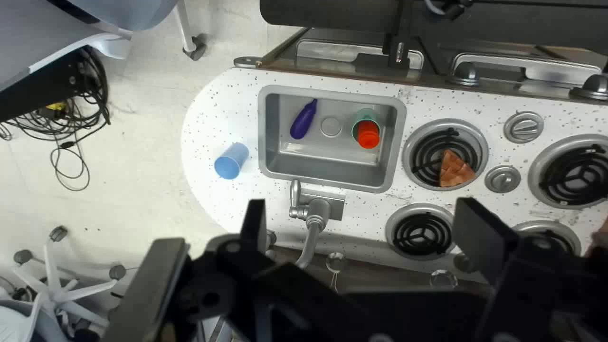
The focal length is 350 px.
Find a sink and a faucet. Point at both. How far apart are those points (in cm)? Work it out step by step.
Sink: at (327, 171), depth ≈ 68.8 cm
Faucet: at (318, 212), depth ≈ 67.3 cm
Gap in the image plane ≈ 8.0 cm
Depth gap = 68.8 - 67.3 = 1.5 cm
Total distance = √(gap in the image plane² + depth gap²) = √(8.0² + 1.5²) = 8.1 cm
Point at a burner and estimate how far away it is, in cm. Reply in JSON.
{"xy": [430, 152], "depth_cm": 58.9}
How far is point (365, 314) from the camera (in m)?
0.079
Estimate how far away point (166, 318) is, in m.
0.084
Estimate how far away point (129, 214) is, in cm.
179.9
